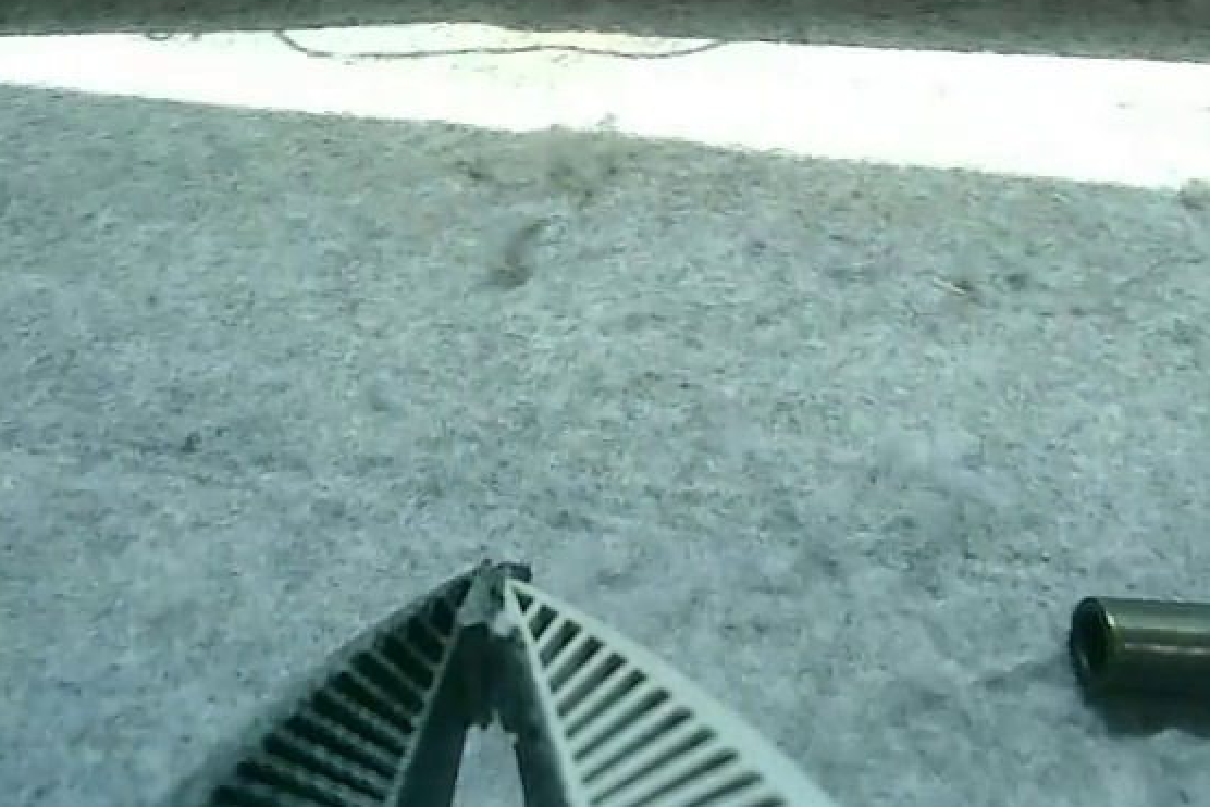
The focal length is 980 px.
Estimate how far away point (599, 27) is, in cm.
34.4
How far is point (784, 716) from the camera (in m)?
0.193
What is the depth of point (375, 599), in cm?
21.4
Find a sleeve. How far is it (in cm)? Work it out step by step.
Pixel: (1161, 649)
Opposite edges: (1156, 696), (1161, 600)
Span in pixels = √((1161 − 1156)² + (696 − 600)²) = 96 px
Real span ≈ 1.8 cm
Distance = focal length × real span ÷ span in pixels = 980 × 1.8 ÷ 96 = 18.4 cm
